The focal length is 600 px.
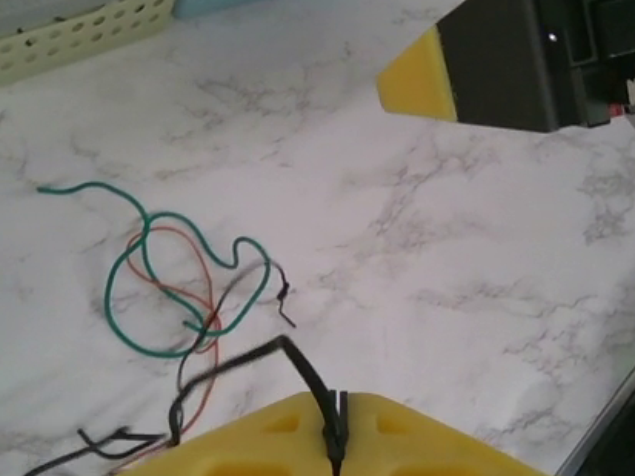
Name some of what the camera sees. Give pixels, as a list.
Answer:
- cables [108, 300]
- black cable [308, 373]

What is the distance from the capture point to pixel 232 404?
345mm

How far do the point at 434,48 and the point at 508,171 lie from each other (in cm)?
33.3

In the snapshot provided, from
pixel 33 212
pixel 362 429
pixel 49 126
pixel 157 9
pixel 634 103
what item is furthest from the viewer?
pixel 157 9

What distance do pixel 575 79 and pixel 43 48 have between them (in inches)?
11.88

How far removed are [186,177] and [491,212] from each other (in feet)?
0.811

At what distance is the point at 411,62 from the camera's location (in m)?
0.219

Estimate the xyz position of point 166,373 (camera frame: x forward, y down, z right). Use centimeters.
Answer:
(33.8, 7.6, -8.4)

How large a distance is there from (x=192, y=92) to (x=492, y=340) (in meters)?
0.279

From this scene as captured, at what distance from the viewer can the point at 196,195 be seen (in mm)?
392

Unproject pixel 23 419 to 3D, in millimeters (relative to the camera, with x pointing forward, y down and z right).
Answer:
(302, 91, -147)

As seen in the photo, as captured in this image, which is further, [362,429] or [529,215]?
[529,215]

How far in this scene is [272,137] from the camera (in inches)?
17.13

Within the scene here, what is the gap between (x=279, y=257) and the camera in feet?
1.302

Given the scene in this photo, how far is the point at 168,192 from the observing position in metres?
0.385

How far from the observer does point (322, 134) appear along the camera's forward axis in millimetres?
455

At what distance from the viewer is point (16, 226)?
0.340 meters

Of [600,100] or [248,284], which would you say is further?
[248,284]
